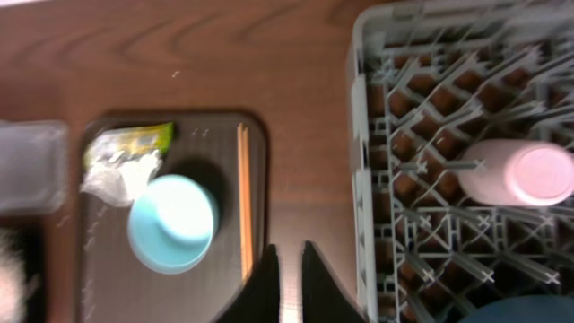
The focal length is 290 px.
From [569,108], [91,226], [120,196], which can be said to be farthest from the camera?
[91,226]

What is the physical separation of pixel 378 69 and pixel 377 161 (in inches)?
4.60

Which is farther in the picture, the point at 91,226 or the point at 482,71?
the point at 91,226

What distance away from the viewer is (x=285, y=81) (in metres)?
0.41

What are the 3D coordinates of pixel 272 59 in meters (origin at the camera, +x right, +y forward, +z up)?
(-0.017, 0.412, 0.142)

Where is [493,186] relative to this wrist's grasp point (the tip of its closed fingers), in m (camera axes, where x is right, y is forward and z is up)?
(0.205, 0.187, 0.009)

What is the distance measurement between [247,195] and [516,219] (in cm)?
33.1

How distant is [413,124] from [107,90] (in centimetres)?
45.6

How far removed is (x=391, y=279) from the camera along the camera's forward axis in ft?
1.18

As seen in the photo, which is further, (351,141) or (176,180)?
(176,180)

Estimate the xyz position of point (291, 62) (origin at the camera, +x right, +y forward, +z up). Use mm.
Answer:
(11, 407, 137)

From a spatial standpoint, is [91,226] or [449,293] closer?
[449,293]

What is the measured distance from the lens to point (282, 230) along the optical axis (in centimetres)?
40.1

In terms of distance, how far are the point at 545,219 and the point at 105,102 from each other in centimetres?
61.7

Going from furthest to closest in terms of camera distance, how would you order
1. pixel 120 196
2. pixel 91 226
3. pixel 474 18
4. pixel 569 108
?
pixel 91 226, pixel 120 196, pixel 569 108, pixel 474 18

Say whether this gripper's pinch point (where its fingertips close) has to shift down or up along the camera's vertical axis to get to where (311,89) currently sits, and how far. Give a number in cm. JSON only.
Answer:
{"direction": "up", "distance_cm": 13.2}

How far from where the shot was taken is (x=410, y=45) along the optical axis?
36.1cm

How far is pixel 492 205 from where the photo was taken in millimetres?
342

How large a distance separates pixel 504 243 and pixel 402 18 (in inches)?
11.09

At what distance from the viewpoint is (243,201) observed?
1.338 feet

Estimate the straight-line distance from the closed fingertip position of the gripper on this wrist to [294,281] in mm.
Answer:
328

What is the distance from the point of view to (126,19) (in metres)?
0.46

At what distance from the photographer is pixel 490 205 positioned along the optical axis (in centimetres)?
34.5

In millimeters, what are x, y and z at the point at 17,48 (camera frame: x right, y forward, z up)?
(-454, 492, 191)

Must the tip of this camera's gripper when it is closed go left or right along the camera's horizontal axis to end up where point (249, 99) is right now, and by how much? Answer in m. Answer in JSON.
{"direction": "left", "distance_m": 0.049}

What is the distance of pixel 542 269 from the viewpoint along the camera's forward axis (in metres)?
0.32

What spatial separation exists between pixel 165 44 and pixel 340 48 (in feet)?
0.86
